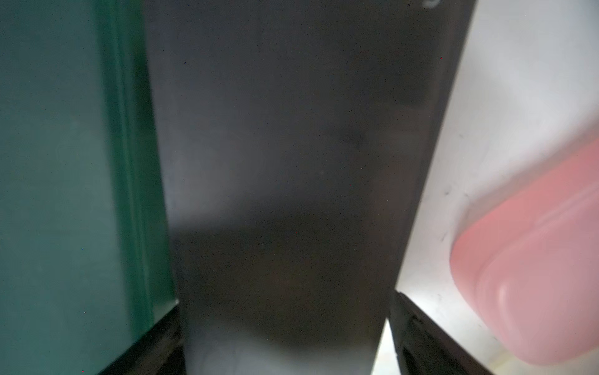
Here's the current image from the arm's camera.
**What depth would a depth sensor at the camera report for the surface at 179,358?
Options: 7.6 cm | 3.6 cm**
7.6 cm

**Does the surface at 447,208 sit beyond the 20 cm mark from the camera?
Options: Yes | No**
No

**Give the depth of the surface at 488,117 relative to the camera.
Options: 7.5 cm | 14.8 cm**
7.5 cm

**What's the camera's distance to the surface at 449,342?
Options: 6.6 cm | 13.6 cm**
6.6 cm

**How far away from the viewer does the surface at 513,284 sit?
Options: 5.3 cm | 17.9 cm | 11.9 cm | 7.9 cm**
7.9 cm

